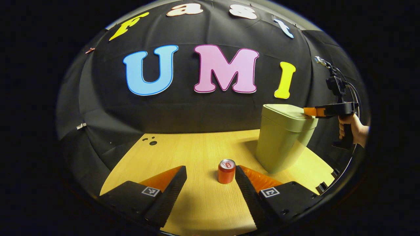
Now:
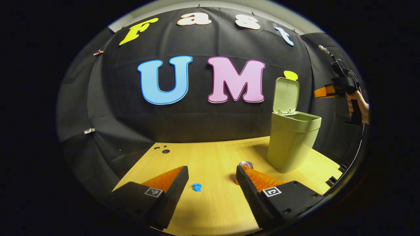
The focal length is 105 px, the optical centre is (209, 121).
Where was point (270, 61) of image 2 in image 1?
[266, 51]
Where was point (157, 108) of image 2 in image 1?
[143, 98]
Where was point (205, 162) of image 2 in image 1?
[190, 155]
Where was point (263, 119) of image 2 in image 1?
[255, 111]
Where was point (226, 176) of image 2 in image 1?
[209, 172]
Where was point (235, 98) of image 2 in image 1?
[224, 88]
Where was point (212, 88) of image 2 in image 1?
[198, 77]
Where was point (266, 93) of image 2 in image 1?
[259, 84]
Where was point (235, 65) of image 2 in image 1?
[225, 53]
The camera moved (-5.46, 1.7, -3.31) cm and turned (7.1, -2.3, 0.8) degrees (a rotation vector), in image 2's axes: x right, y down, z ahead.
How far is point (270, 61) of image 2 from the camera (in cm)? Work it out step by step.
Match in image 1: (266, 51)
Lens distortion: too large to triangulate
Estimated depth ≈ 48.9 cm
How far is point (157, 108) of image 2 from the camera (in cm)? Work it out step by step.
Match in image 1: (143, 98)
Lens distortion: too large to triangulate
Estimated depth ≈ 59.5 cm
